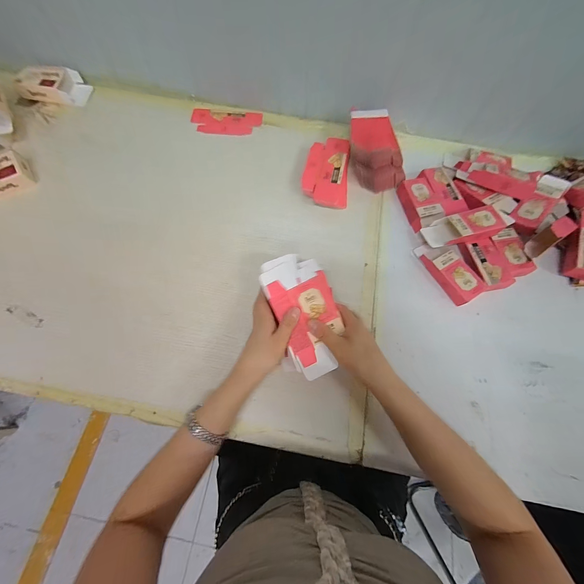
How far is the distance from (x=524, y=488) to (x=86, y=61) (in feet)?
3.901

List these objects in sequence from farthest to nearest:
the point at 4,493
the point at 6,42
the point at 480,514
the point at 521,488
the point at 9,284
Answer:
the point at 4,493 > the point at 6,42 > the point at 9,284 > the point at 521,488 > the point at 480,514

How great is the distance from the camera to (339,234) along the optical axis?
496 millimetres

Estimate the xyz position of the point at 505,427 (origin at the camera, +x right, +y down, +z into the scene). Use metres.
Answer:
(0.329, 0.208, 0.392)

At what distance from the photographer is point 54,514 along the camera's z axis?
3.065 ft

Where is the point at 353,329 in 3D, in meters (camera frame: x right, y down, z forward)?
(0.083, 0.050, 0.344)

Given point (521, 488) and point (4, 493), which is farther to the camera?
point (4, 493)

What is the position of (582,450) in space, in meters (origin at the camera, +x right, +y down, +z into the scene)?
(0.439, 0.240, 0.384)

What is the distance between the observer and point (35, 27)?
1.861ft

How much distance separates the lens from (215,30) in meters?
0.541

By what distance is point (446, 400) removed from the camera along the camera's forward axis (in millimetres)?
396

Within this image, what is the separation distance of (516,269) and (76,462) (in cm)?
149.5

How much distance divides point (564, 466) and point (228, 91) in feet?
3.134

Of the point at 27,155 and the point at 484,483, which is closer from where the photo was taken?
the point at 484,483

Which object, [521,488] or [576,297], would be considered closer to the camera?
[521,488]

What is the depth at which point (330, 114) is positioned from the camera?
24.71 inches

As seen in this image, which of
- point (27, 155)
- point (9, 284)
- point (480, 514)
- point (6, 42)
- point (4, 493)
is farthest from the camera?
point (4, 493)

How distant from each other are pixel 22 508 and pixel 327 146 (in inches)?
62.41

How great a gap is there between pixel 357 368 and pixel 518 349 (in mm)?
321

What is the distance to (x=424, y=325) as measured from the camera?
0.440 meters

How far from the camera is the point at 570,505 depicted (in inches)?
14.08

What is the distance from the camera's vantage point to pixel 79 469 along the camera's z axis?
0.968 metres

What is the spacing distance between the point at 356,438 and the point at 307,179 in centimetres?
47.1
